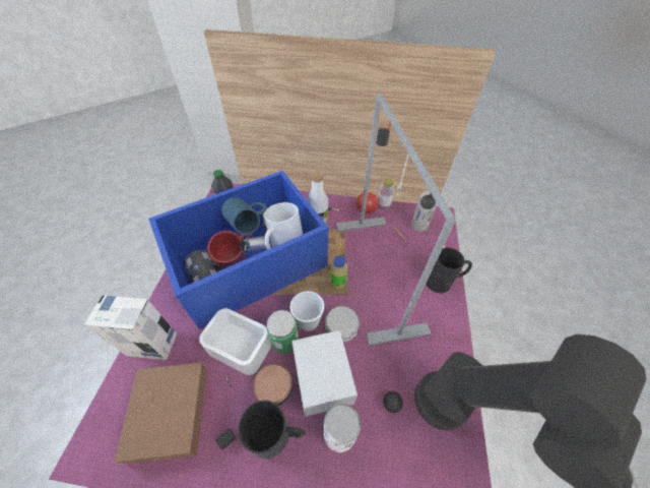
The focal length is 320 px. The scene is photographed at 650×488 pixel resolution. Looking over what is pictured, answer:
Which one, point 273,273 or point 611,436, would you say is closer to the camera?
point 611,436

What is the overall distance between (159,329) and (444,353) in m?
0.67

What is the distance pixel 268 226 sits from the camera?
808 mm

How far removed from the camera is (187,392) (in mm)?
677

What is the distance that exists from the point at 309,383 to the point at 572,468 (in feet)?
1.40

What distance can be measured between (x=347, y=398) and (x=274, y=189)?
1.965 feet

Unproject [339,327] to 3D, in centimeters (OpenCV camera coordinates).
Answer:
(3.6, 20.4, 78.1)

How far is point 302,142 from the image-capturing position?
1245 mm

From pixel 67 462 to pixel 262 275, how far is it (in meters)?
0.53

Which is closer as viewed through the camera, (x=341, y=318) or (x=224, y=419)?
(x=224, y=419)

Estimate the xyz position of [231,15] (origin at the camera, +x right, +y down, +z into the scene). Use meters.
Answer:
(-0.468, -1.135, 1.599)

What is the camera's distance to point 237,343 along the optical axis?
0.79m

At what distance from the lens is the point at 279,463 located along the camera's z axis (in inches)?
25.19

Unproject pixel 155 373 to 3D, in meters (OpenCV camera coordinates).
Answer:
(-0.369, 0.283, 0.701)

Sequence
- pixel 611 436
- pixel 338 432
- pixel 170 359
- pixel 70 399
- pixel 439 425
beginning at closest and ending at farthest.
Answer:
pixel 611 436
pixel 338 432
pixel 439 425
pixel 170 359
pixel 70 399

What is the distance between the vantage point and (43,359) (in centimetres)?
155.8

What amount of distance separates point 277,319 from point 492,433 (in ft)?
4.05

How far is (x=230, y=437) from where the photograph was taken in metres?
0.65

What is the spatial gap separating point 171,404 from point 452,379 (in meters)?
0.56

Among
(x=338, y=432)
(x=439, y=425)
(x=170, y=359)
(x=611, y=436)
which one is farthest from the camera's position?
(x=170, y=359)

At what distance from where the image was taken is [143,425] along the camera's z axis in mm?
639

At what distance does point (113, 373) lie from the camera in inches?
29.29
